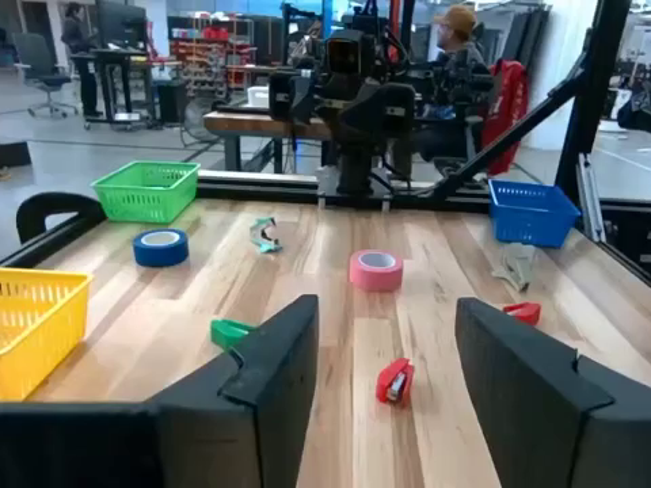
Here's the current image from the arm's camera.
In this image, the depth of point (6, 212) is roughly 110.4 inches.
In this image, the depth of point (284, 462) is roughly 2.9 inches.
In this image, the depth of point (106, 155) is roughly 141.9 inches.
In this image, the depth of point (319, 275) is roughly 20.3 inches.
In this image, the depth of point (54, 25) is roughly 167.0 inches.
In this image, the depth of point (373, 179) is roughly 30.6 inches.
